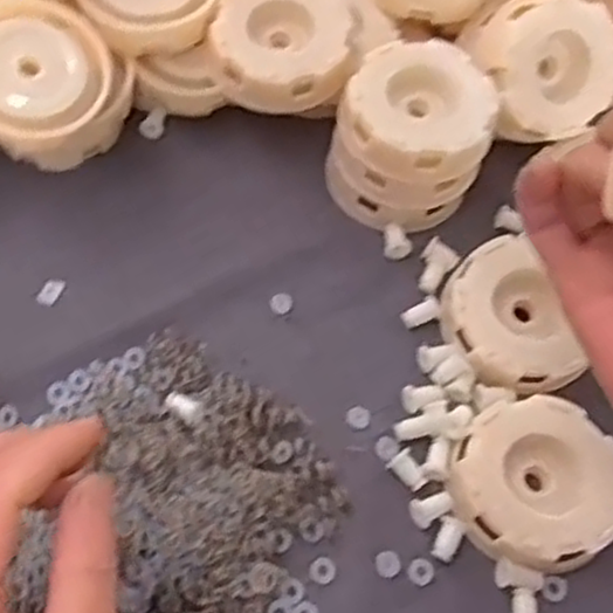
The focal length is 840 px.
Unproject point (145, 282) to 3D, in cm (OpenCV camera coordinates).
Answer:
(-7.5, -1.1, 38.1)

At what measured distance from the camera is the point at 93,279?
0.381 meters

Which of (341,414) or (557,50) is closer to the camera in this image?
(341,414)

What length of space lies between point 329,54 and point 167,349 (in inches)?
5.90

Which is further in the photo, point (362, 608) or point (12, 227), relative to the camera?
point (12, 227)

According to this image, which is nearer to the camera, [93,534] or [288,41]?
[93,534]

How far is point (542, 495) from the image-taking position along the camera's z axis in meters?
0.352

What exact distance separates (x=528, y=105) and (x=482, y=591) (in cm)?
21.0

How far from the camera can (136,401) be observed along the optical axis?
346 millimetres

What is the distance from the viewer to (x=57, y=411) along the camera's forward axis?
348 millimetres

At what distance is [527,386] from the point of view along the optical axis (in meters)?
0.367

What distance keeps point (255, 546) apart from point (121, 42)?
22.9 centimetres

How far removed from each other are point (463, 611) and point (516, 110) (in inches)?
8.55

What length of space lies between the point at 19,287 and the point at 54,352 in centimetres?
3.9

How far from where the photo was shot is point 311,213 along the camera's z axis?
1.334ft

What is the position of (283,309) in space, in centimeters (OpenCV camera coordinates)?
(-1.1, 0.1, 38.1)

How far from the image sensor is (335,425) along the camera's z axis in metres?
0.360

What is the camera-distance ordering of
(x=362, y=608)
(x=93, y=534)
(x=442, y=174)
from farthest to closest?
(x=442, y=174) → (x=362, y=608) → (x=93, y=534)

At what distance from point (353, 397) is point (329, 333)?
31 mm

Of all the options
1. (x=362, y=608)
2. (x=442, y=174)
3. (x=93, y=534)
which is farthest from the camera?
(x=442, y=174)

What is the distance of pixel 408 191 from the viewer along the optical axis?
386mm

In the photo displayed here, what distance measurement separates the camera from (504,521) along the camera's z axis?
0.331m

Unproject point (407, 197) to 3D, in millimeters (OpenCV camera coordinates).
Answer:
(45, -50, 389)
